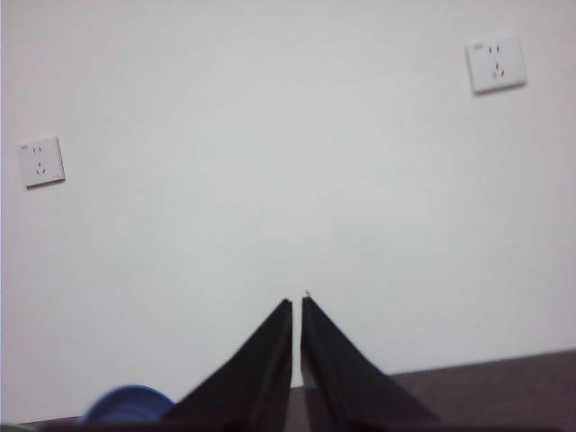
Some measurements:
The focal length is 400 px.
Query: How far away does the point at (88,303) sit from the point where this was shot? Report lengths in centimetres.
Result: 80
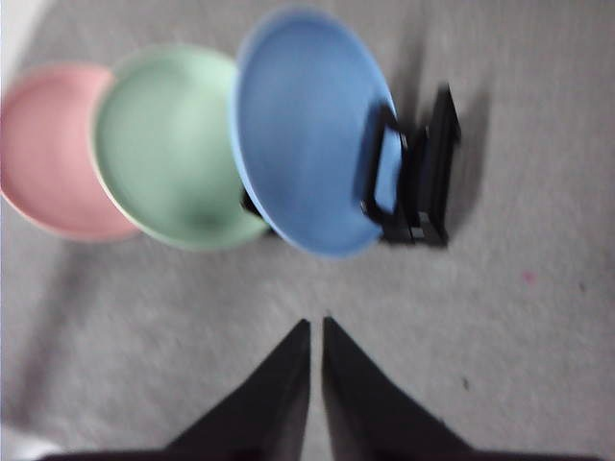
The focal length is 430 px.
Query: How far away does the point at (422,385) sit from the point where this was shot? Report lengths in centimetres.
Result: 35
